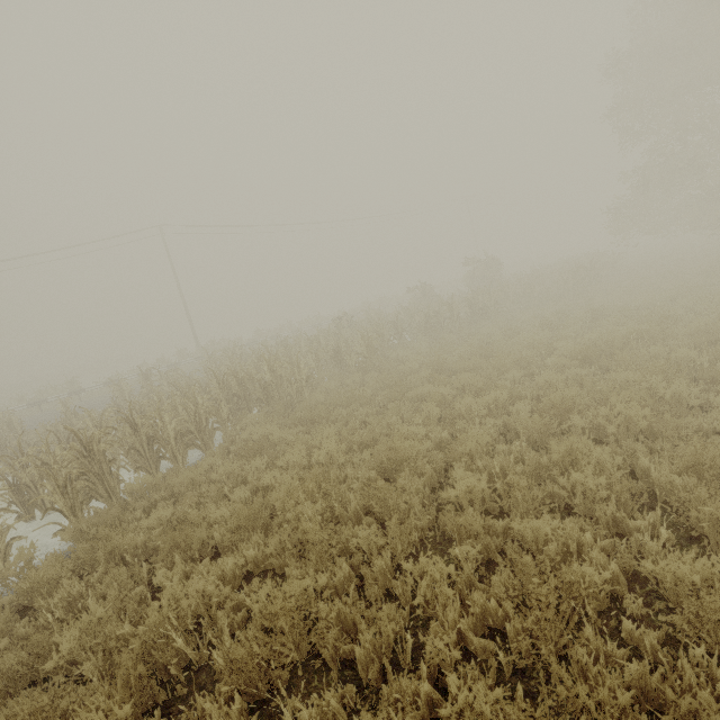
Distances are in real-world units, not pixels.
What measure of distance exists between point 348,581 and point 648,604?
2814 millimetres

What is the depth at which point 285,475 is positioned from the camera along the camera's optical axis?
248 inches

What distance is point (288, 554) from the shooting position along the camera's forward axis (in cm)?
454

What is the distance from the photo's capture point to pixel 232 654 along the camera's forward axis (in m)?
2.97

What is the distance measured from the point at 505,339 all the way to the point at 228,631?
457 inches

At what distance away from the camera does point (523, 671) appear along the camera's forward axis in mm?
2857

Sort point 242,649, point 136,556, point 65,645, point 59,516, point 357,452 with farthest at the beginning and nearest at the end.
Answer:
1. point 59,516
2. point 357,452
3. point 136,556
4. point 65,645
5. point 242,649

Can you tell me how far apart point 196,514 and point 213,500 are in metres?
0.93

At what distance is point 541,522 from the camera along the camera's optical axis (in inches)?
147

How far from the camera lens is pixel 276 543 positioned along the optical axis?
4.59 m

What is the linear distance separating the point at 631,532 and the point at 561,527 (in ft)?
2.66

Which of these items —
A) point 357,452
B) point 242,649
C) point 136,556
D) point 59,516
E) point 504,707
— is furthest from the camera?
point 59,516

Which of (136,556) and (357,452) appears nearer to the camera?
(136,556)

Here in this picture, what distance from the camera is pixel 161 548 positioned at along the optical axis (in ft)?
15.8

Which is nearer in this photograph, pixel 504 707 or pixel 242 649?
pixel 504 707

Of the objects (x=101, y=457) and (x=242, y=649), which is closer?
(x=242, y=649)

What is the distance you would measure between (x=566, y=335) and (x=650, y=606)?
9688 millimetres

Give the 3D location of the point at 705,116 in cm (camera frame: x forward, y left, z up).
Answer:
(1988, -1910, 1345)

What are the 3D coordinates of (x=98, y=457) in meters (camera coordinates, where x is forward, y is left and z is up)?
(7.25, 5.27, -1.96)

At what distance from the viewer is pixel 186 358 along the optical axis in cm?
3006

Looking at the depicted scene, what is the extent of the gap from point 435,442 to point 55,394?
28285 millimetres

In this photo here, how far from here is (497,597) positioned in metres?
3.20
